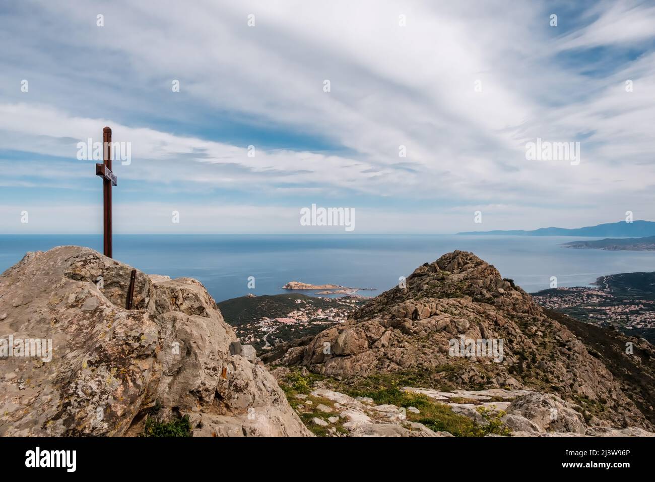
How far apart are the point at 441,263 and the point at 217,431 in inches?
1553

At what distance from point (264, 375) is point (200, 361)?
9.84 feet

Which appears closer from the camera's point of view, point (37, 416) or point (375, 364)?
point (37, 416)

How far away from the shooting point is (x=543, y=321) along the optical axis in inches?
1276

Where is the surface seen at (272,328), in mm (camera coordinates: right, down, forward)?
(-12895, 20550, 77562)

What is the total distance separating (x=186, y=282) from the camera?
14.1 meters

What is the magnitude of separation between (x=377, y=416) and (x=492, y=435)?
4.66 meters

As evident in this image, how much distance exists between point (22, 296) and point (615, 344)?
153ft

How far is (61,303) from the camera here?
8.48 metres

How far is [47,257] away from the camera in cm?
998

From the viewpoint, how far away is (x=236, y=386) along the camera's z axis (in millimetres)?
9773

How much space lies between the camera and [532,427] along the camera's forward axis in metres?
13.8

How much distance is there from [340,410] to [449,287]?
83.2 feet

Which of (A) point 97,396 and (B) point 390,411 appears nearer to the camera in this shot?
(A) point 97,396

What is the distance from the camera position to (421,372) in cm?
2370

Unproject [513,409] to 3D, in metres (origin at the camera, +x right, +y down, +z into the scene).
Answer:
(8.82, 7.98, 15.77)

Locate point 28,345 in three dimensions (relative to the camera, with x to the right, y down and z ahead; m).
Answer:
(-6.79, 2.36, 7.53)

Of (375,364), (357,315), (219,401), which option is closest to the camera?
(219,401)

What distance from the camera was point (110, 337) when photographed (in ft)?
24.6

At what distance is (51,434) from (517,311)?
36519mm

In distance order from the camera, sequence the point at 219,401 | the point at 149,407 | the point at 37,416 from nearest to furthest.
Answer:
1. the point at 37,416
2. the point at 149,407
3. the point at 219,401

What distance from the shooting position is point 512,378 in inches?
934

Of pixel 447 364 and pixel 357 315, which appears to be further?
pixel 357 315
